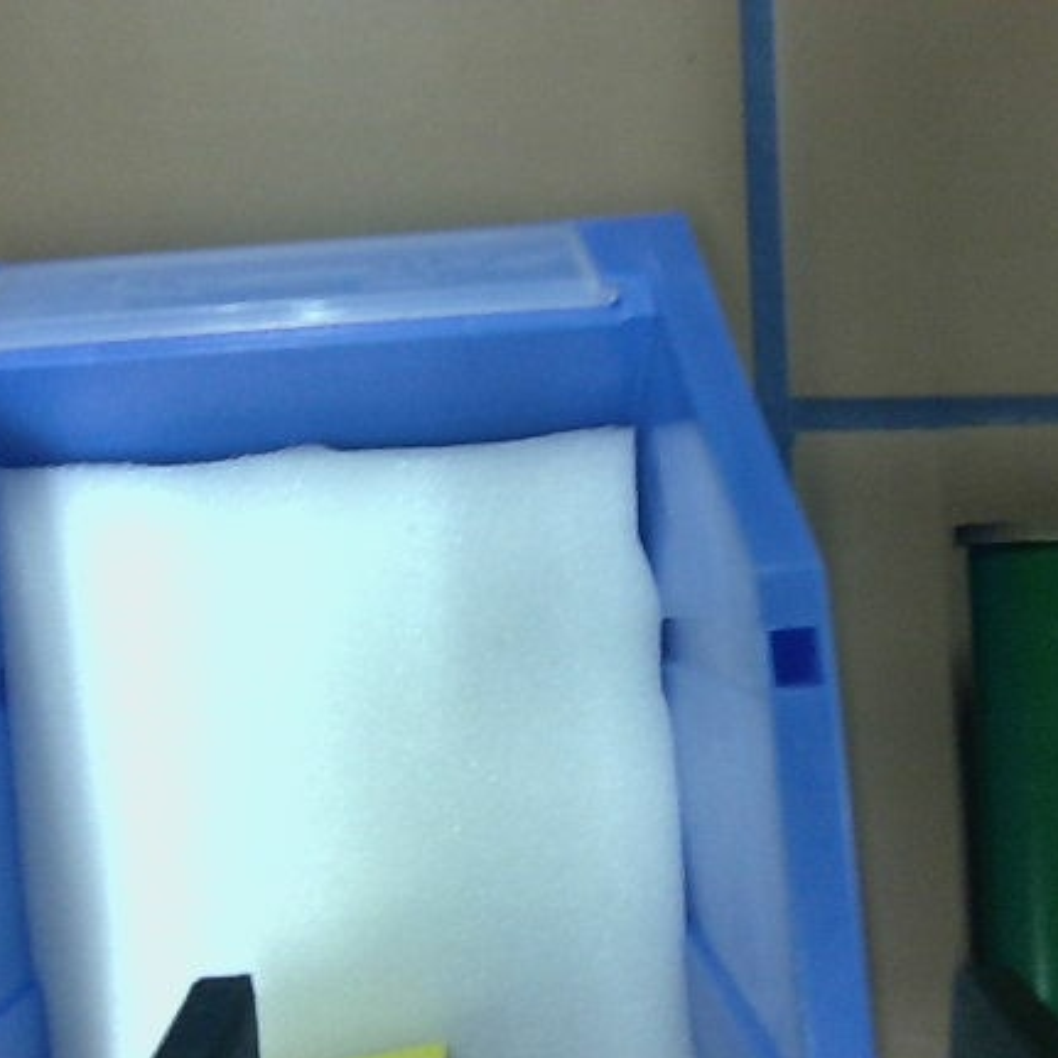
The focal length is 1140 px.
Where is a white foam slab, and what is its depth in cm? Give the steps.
Location: (339, 718)
Endpoints: (25, 851), (673, 797)
Size in the image = sqrt((673 - 25)^2 + (851 - 797)^2) = 650 px
Actual size ≈ 16.5 cm
Distance from the camera = focal length * actual size / size in the image = 1140 * 16.5 / 650 = 28.9 cm
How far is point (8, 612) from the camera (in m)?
0.29
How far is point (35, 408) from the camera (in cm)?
27.8
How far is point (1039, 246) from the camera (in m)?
0.33
